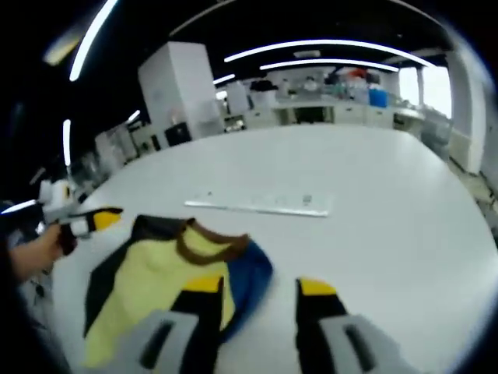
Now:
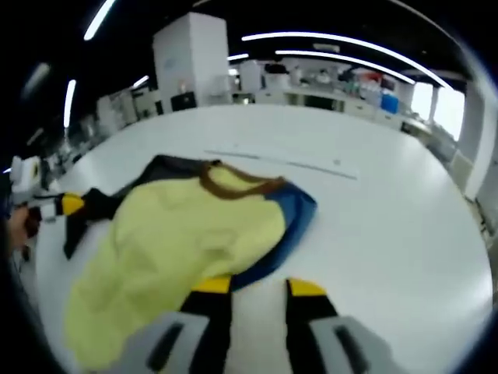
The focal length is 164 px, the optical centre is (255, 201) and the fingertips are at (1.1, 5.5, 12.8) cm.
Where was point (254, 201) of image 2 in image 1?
[218, 268]
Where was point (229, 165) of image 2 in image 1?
[201, 225]
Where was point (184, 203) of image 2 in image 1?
[164, 269]
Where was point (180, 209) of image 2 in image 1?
[161, 275]
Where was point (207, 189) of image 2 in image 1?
[181, 254]
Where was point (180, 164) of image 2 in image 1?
[159, 225]
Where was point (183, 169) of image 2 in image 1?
[162, 230]
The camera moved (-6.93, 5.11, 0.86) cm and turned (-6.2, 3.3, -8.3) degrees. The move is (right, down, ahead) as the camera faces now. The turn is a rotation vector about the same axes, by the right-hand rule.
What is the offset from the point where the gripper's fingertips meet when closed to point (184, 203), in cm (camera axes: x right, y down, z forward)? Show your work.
In image 1: (164, 269)
Lens distortion: too large to triangulate
Estimated depth ≈ 19.5 cm
Right of the camera ≈ -9.2 cm
Down from the camera ≈ 0.2 cm
Offset = (right, down, depth) − fingertips = (-9.2, 0.2, 19.5) − (1.1, 5.5, 12.8) = (-10.3, -5.3, 6.7) cm
Between the fingers? no
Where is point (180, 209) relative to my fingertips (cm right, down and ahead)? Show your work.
In image 1: (161, 275)
Lens distortion: too large to triangulate
Estimated depth ≈ 18.7 cm
Right of the camera ≈ -9.3 cm
Down from the camera ≈ 1.0 cm
Offset = (right, down, depth) − fingertips = (-9.3, 1.0, 18.7) − (1.1, 5.5, 12.8) = (-10.4, -4.5, 5.9) cm
Between the fingers? no
